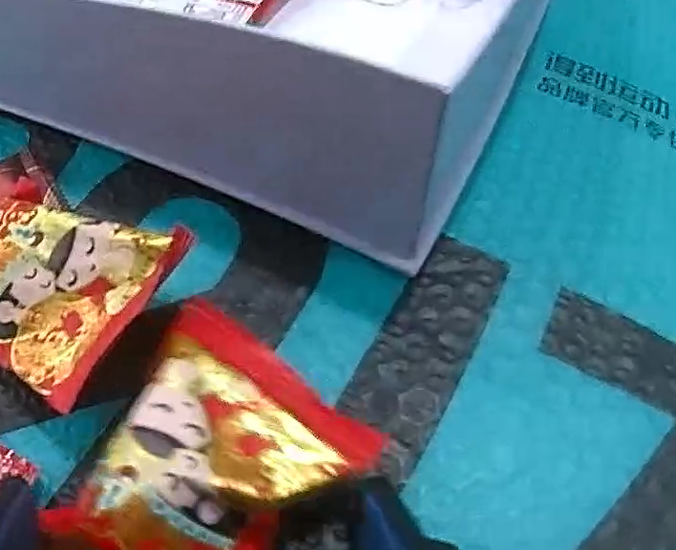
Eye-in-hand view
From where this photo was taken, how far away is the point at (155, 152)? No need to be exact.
17 centimeters

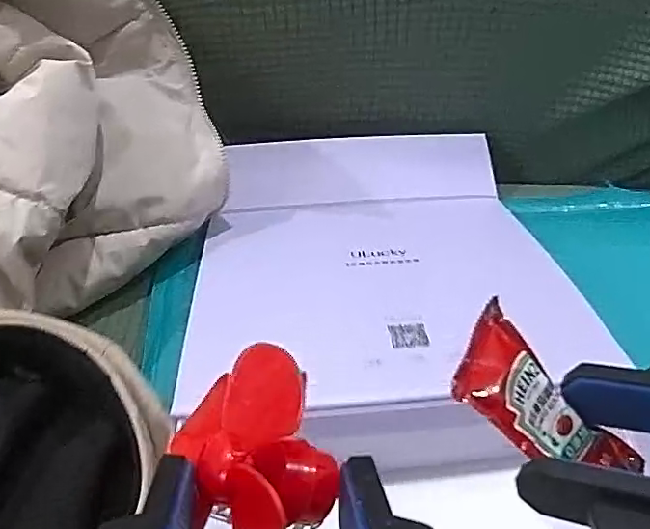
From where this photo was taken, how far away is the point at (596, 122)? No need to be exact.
47 centimeters

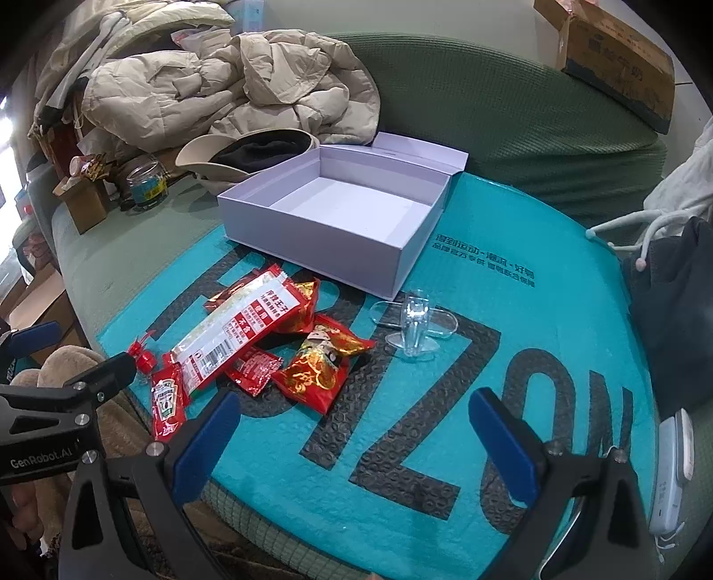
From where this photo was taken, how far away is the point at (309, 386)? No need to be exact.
17 centimeters

